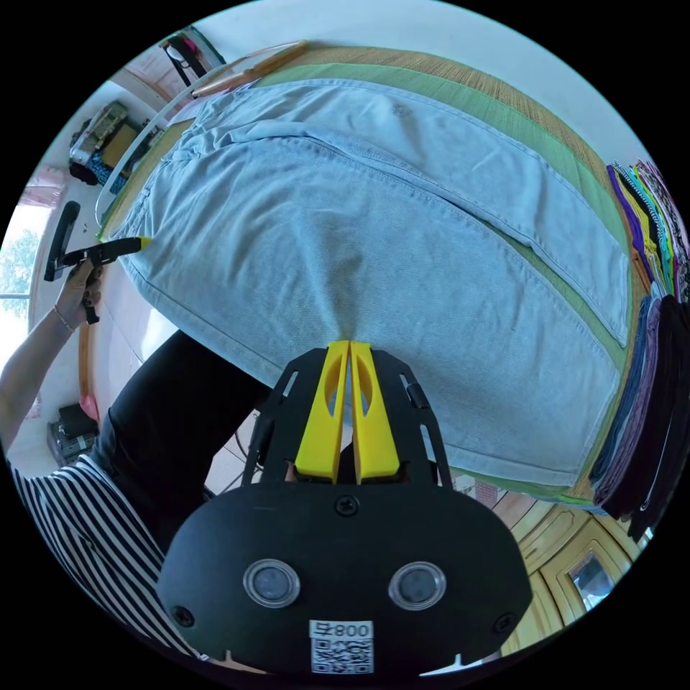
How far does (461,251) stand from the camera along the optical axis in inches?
8.24

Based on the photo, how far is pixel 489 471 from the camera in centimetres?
21.7

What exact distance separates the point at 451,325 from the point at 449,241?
4.20 inches

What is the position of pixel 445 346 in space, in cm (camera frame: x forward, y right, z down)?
(21.6, 11.1, -0.5)

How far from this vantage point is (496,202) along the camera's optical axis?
0.663 feet

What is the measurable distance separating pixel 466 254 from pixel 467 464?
273mm

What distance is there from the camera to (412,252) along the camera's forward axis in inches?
8.59

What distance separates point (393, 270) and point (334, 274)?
0.226ft

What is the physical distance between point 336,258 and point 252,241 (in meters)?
0.124

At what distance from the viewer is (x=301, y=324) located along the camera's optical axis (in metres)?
0.230

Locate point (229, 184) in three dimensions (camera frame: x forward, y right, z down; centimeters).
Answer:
(23.2, -19.8, -27.5)

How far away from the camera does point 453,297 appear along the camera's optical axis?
21.3cm

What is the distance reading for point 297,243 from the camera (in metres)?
0.231

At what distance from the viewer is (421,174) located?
0.684ft

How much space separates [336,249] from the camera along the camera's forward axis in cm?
22.7

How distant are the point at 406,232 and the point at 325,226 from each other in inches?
4.01

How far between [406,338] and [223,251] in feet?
0.913

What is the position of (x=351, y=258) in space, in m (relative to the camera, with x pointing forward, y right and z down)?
(0.226, 0.002, -0.109)
